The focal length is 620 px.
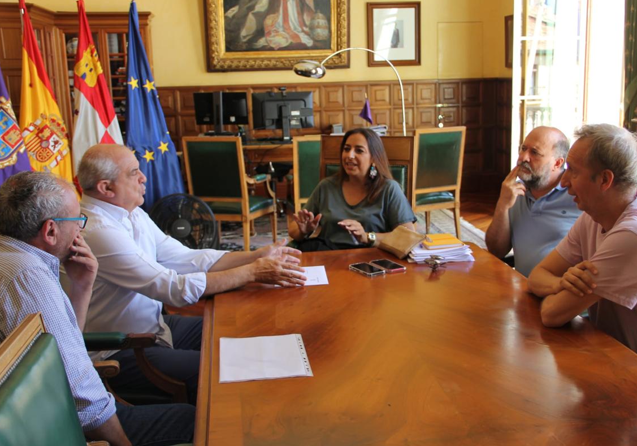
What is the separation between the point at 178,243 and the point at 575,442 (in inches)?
70.0

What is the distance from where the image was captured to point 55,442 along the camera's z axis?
105 cm

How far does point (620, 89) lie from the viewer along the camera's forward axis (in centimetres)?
466

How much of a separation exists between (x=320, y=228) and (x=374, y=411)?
1875 mm

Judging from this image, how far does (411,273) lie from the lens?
2.27m

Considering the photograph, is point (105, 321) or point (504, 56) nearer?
point (105, 321)

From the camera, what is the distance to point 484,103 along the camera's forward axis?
754cm

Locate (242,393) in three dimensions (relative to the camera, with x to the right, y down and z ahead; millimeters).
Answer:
(-170, 384, 1385)

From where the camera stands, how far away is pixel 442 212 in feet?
21.5

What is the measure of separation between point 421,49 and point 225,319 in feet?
20.2

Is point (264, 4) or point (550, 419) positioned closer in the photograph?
point (550, 419)

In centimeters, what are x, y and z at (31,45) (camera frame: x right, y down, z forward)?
(-215, -133, 463)

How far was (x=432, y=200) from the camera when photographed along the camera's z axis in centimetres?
501

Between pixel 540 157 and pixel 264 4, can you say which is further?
pixel 264 4

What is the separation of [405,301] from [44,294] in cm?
106

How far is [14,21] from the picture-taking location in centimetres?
571

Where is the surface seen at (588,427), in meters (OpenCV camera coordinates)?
(0.53, 0.40, 1.19)

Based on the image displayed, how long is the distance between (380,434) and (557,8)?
556cm

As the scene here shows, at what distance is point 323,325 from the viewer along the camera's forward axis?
1.77 meters

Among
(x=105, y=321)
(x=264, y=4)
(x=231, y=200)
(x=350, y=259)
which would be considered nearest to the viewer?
(x=105, y=321)

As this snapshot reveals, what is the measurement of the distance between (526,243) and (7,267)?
2.02 meters

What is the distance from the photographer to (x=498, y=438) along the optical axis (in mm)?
1168

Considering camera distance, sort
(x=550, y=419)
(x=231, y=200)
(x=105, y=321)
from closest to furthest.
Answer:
(x=550, y=419) < (x=105, y=321) < (x=231, y=200)
